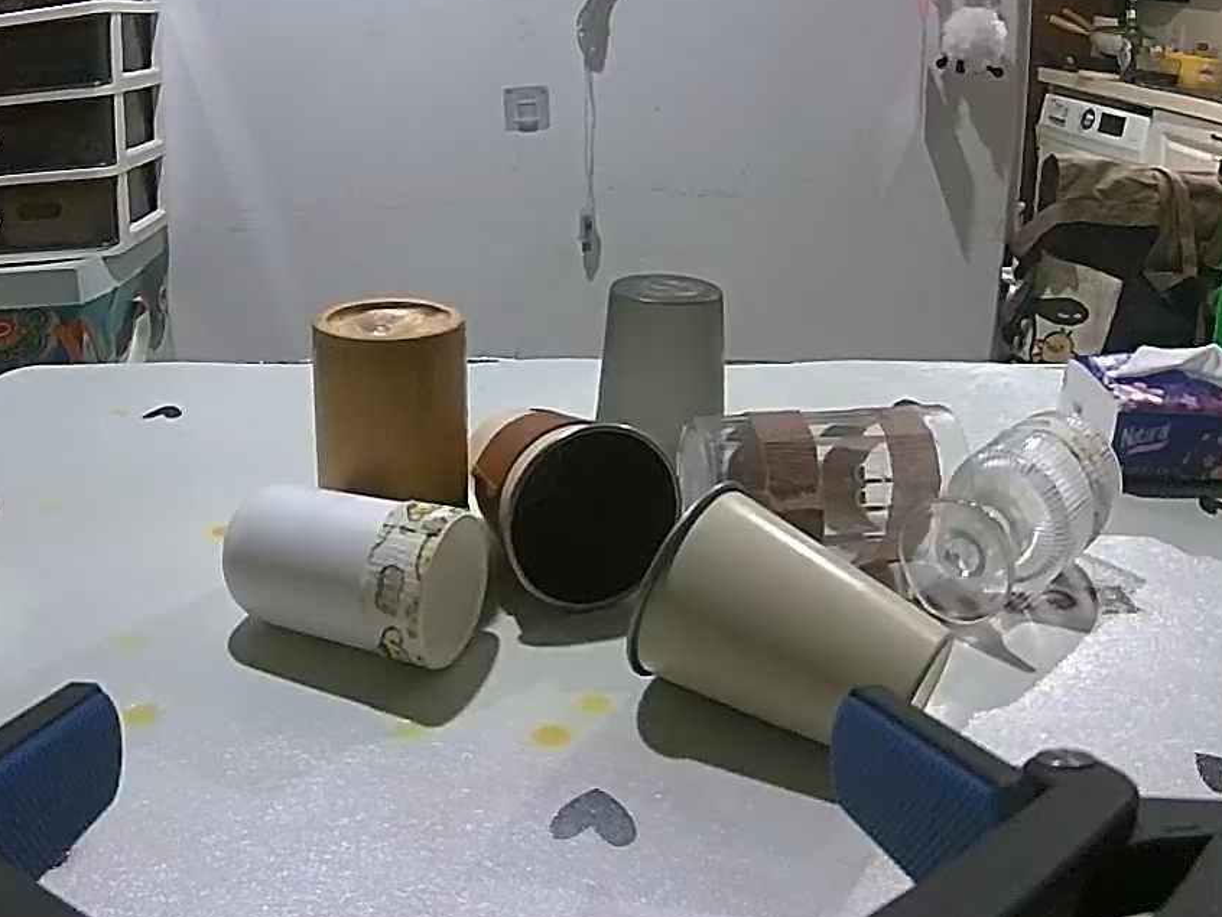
Question: Looking from the bottom of the picture upward, is the tall brown canister seen earlier than the white cup at (x=386, y=578)?
Answer: no

Question: After a quarter turn to the right, which edge would the white cup at (x=386, y=578) be closer to, the top or bottom?
Answer: top

Question: A robot computes the horizontal offset from the tall brown canister to the beige cup at (x=747, y=611) in image pixels, with x increasing rightward. Is that offset negative or positive?
Answer: positive

Question: If the tall brown canister is towed to the right on screen, is it being pulled toward the beige cup at (x=747, y=611)?
Answer: yes

